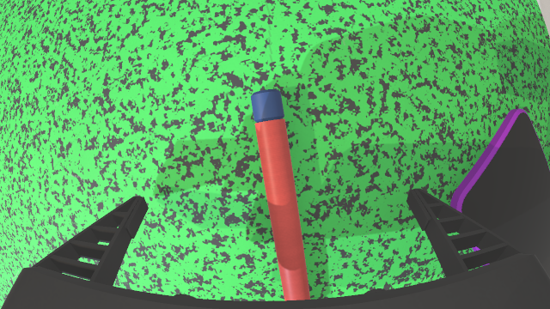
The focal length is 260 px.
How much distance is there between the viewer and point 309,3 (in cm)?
9.4

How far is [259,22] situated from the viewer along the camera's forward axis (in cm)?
9.4

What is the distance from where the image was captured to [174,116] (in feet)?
0.319

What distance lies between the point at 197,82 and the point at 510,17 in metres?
0.177

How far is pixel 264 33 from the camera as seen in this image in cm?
9.5

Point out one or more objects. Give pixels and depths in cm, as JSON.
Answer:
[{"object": "phone", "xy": [511, 189], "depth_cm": 9.4}, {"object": "pen", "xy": [280, 192], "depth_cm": 8.9}]

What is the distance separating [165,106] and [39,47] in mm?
92

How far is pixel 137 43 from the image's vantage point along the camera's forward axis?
0.309ft

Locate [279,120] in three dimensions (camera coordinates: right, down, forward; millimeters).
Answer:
(2, -12, 88)

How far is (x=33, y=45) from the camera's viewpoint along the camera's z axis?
3.63 inches

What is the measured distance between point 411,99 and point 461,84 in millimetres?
31

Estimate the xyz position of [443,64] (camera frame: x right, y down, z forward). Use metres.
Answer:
(0.076, -0.041, 0.097)

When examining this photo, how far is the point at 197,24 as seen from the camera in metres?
0.094

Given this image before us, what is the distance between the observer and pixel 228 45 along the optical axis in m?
0.095

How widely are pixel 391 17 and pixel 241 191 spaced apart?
0.097 meters
